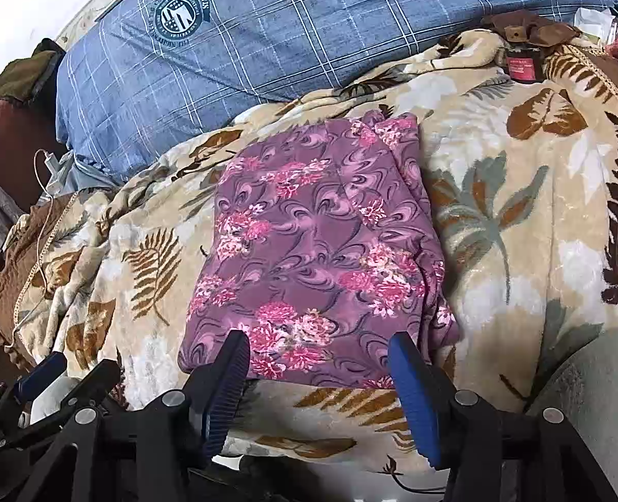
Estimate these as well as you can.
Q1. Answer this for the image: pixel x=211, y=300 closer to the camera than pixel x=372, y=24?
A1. Yes.

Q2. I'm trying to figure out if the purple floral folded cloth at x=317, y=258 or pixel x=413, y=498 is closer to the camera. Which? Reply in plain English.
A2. Pretty sure it's the purple floral folded cloth at x=317, y=258.

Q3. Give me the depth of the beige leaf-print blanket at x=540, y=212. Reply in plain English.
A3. I'd say 0.214 m.

